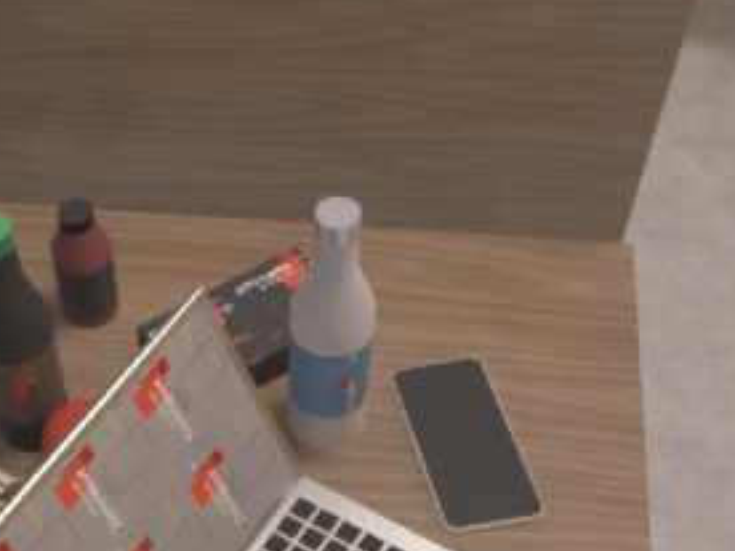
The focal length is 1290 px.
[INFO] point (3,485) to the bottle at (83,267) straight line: 7.7 inches
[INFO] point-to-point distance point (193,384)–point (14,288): 5.7 inches
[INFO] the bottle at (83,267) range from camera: 41.4 inches
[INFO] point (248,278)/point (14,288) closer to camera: Point (14,288)
